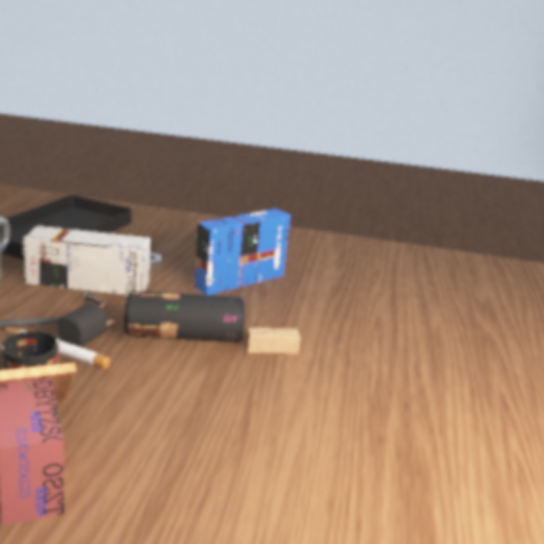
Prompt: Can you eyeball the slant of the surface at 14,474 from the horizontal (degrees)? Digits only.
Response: 90

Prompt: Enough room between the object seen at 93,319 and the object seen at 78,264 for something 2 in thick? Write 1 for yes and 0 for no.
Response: 1

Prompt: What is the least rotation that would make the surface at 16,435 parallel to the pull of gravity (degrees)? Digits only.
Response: 89

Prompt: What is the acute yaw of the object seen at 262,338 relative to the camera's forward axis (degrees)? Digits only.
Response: 80

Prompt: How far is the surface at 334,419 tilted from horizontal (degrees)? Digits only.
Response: 0

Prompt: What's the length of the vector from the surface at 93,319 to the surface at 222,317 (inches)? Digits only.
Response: 6

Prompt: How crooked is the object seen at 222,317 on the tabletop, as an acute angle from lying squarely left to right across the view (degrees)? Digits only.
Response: 4

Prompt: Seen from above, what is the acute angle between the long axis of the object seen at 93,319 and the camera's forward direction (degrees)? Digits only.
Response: 22

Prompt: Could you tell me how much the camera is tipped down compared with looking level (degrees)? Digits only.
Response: 23

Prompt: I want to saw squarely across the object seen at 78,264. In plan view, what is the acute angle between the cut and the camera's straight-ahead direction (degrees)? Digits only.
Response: 2

